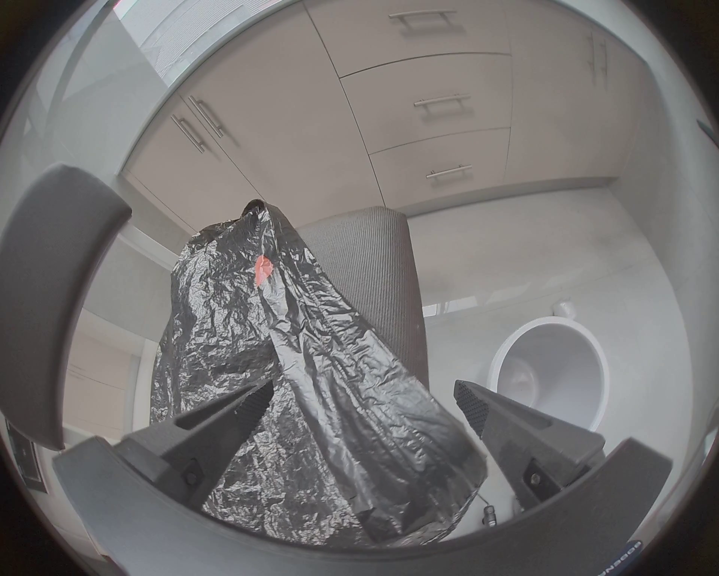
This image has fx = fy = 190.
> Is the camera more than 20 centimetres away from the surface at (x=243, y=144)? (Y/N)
Y.
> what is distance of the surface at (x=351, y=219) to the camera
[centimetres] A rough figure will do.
Roughly 20 centimetres.
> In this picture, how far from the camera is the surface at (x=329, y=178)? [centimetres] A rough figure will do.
Roughly 55 centimetres.
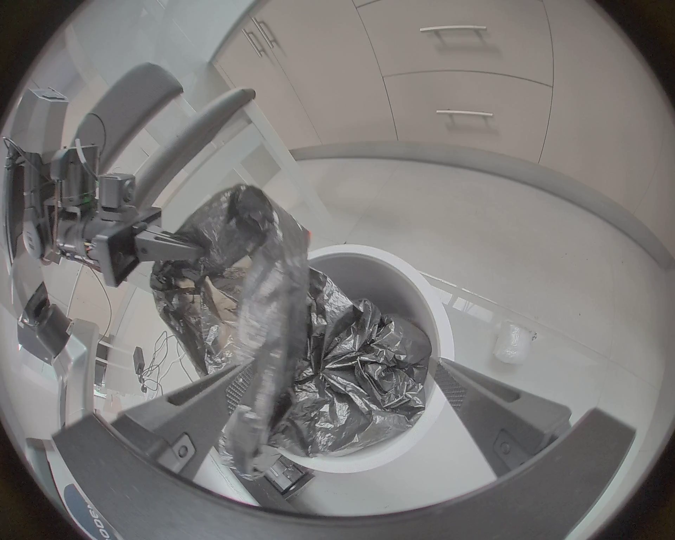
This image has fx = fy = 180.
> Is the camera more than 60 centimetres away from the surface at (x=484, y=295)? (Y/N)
N.
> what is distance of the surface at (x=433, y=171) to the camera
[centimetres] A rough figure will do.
Roughly 56 centimetres.
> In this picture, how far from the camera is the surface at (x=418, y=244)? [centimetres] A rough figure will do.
Roughly 45 centimetres.
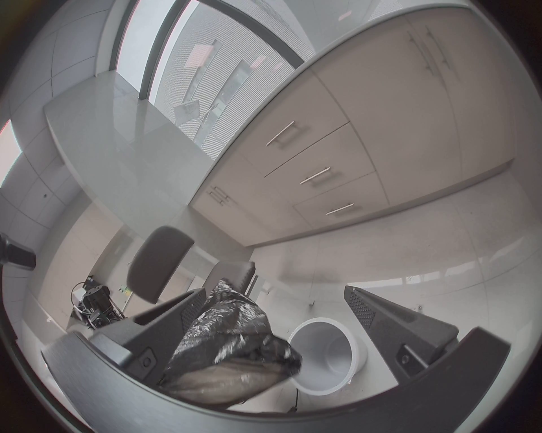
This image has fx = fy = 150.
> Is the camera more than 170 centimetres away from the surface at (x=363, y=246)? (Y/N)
N.
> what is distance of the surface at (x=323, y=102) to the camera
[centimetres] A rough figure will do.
Roughly 38 centimetres.
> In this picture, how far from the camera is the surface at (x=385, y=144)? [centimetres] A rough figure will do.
Roughly 40 centimetres.
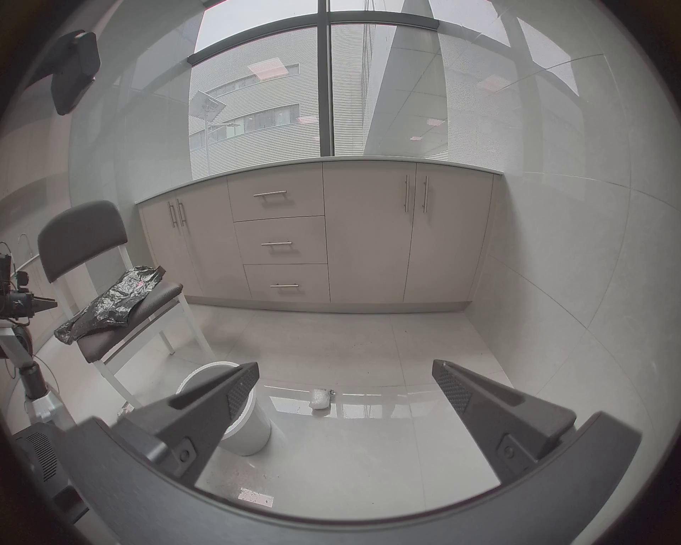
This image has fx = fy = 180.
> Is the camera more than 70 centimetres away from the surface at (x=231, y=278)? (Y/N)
Y.
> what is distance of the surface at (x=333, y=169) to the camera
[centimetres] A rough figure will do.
Roughly 67 centimetres.
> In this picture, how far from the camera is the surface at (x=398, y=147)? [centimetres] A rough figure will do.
Roughly 102 centimetres.
